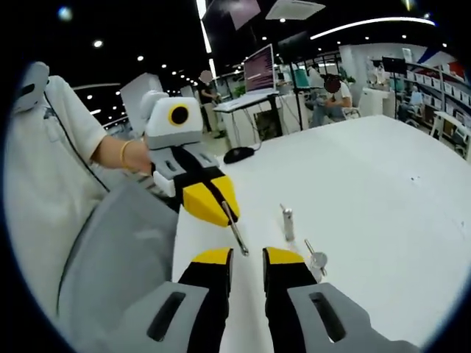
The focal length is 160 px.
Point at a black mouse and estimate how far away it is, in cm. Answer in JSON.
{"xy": [238, 154], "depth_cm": 51.1}
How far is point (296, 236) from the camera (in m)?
0.23
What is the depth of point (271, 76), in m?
0.57
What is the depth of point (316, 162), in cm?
39.4
